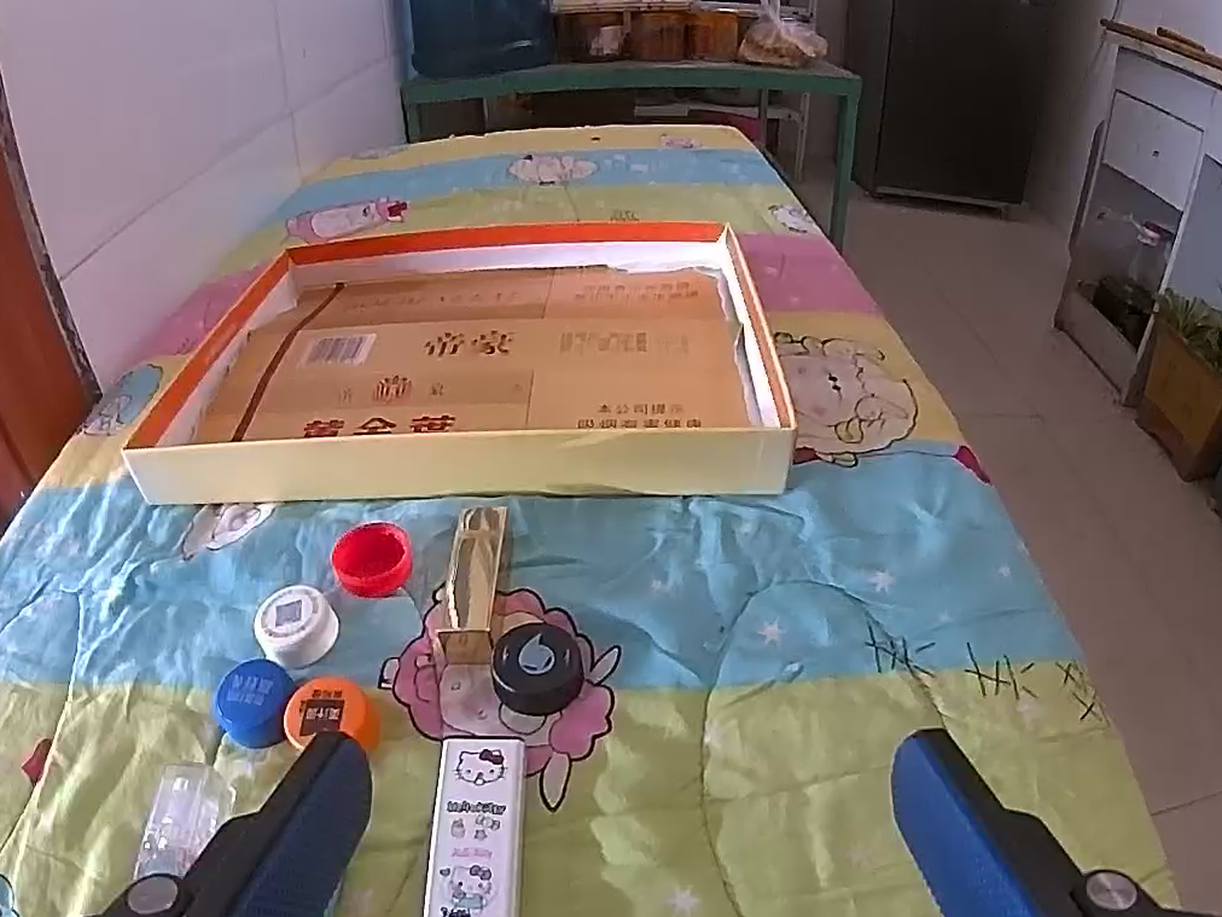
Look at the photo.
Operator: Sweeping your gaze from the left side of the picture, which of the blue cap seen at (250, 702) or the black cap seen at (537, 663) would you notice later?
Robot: The black cap.
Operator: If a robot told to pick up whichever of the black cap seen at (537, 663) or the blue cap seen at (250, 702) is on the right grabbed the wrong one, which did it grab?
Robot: The blue cap.
